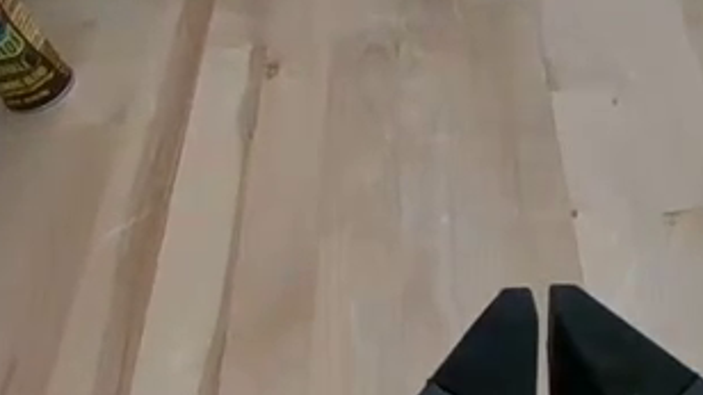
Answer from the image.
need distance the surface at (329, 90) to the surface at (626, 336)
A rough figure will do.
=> roughly 0.42m
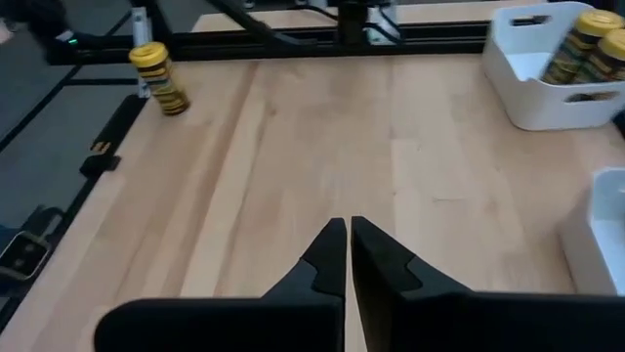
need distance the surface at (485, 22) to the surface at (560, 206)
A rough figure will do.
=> roughly 0.38m
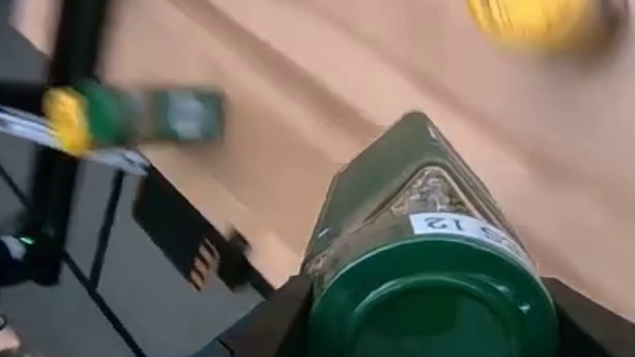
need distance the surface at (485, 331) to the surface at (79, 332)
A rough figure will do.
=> roughly 3.04m
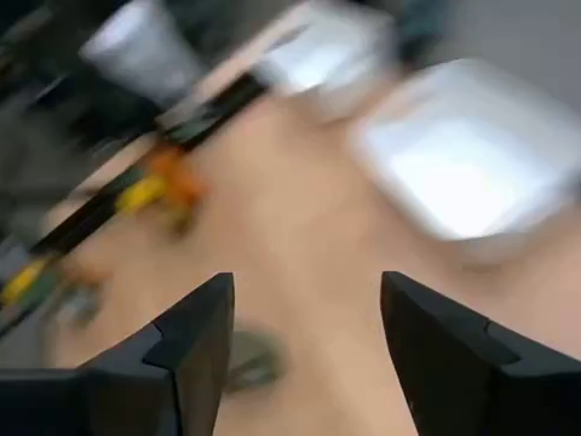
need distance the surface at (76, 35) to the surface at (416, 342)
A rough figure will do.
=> roughly 0.38m
